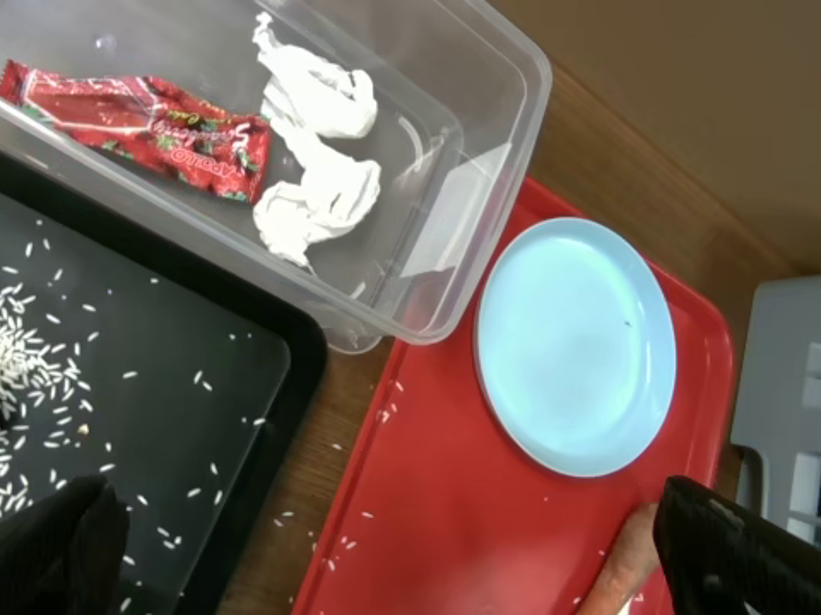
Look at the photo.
- What translation, sideways and vertical only, points the jaws at the white tissue @ column 318, row 93?
Options: right: 0.04 meters, up: 0.04 meters | left: 0.04 meters, down: 0.04 meters | right: 0.04 meters, down: 0.04 meters | left: 0.04 meters, up: 0.04 meters
- left: 0.04 meters, up: 0.04 meters
- Please say whether the pale blue plate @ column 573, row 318 lies to the right of the robot's hand.
Options: No | Yes
- Yes
- What is the depth gap between the gripper fingertips and the white tissue @ column 318, row 93, along the approach direction only?
Options: 0.27 meters | 0.16 meters | 0.45 meters | 0.10 meters
- 0.27 meters
